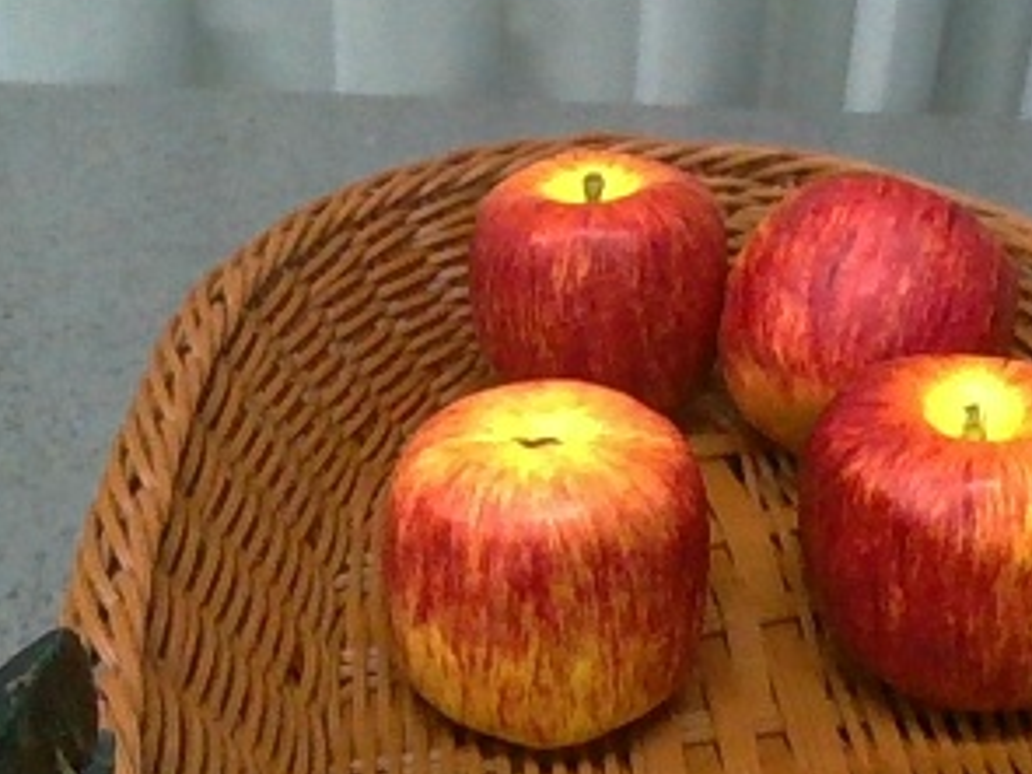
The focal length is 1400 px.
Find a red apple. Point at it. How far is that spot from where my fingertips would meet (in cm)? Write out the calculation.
Where the fingertips would meet: pixel (653, 653), depth ≈ 10.2 cm
Red apple: pixel (596, 246), depth ≈ 33.7 cm
Forward = object depth - fingertip depth = 33.7 - 10.2 = 23.5 cm
Right of the fingertips ≈ 0.7 cm
Down from the fingertips ≈ -4.8 cm
Total distance = sqrt(forward^2 + right^2 + down^2) = sqrt(23.5^2 + 0.7^2 + (-4.8)^2) = 24.0 cm
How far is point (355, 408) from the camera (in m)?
0.369
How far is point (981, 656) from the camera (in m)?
0.266
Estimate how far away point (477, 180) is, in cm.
40.4
